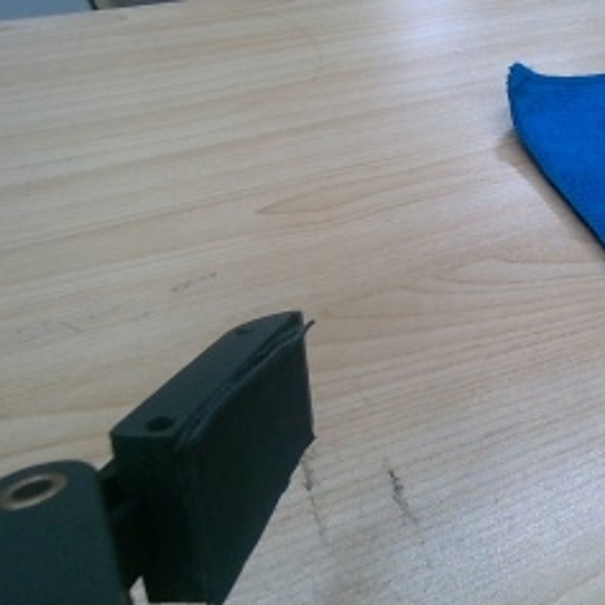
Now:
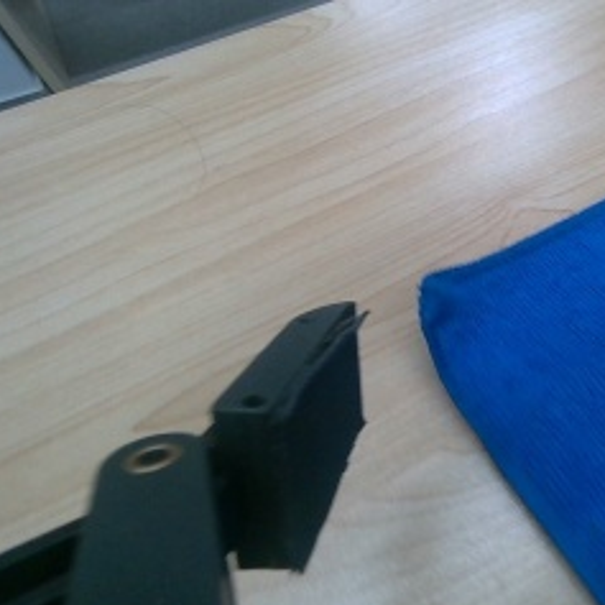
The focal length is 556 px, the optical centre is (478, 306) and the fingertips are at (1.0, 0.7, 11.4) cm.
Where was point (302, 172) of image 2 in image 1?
[399, 76]
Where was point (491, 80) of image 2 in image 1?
[556, 40]
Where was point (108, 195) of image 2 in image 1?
[243, 68]
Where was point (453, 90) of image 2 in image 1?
[525, 42]
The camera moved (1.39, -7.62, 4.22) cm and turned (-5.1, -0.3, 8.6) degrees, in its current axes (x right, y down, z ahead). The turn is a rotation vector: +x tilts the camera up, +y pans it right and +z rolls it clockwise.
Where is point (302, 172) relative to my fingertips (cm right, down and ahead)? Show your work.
In image 1: (399, 76)
Lens distortion: small
Without the rotation = (399, 76) rotated by (5.1, 0.3, -8.6) degrees = (360, 31)
Parallax in y = 31 − 172 = -141 px
Pixels from centre = 31 − 306 = -275 px
Depth = (focal length × move down − pixels from centre × move ahead) ÷ parallax = (556 × (-7.62) − (-275) × 4.22) ÷ (-141) = (-4236.72 − (-1160.5)) ÷ (-141) = -3076.22 ÷ (-141) = 21.8 cm
Right of the camera = (x − centre x) × depth ÷ focal length = (302 − 478) × 21.8 ÷ 556 = -6.9 cm
Down from the camera = (y − centre y) × depth ÷ focal length = (172 − 306) × 21.8 ÷ 556 = -5.3 cm
From the fingertips = (right, down, depth) − fingertips = (-6.9, -5.3, 21.8) − (1.0, 0.7, 11.4) = (-7.9, -6.0, 10.4) cm
Between the fingers? no
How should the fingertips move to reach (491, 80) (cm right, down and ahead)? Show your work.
In image 1: (556, 40)
Lens distortion: small
Without the rotation = (556, 40) rotated by (5.1, 0.3, -8.6) degrees = (516, -33)
Parallax in y = -33 − 80 = -113 px
Pixels from centre = -33 − 306 = -339 px
Depth = (focal length × move down − pixels from centre × move ahead) ÷ parallax = (556 × (-7.62) − (-339) × 4.22) ÷ (-113) = (-4236.72 − (-1430.58)) ÷ (-113) = -2806.14 ÷ (-113) = 24.8 cm
Right of the camera = (x − centre x) × depth ÷ focal length = (491 − 478) × 24.8 ÷ 556 = 0.6 cm
Down from the camera = (y − centre y) × depth ÷ focal length = (80 − 306) × 24.8 ÷ 556 = -10.1 cm
From the fingertips = (right, down, depth) − fingertips = (0.6, -10.1, 24.8) − (1.0, 0.7, 11.4) = (-0.4, -10.8, 13.4) cm
Between the fingers? no
